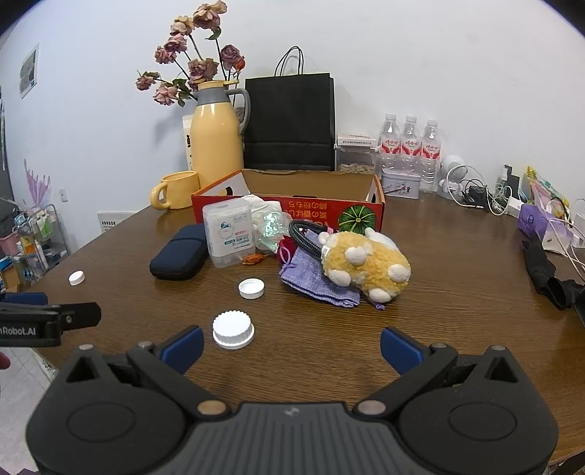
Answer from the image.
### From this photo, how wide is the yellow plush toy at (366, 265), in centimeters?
11.1 cm.

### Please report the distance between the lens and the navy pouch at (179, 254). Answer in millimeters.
358 mm.

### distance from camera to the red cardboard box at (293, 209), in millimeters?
423 mm.

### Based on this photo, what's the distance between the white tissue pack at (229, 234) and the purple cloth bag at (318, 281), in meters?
0.137 m.

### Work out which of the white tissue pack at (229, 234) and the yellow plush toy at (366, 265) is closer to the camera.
The yellow plush toy.

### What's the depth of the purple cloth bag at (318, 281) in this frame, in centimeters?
30.7 cm.

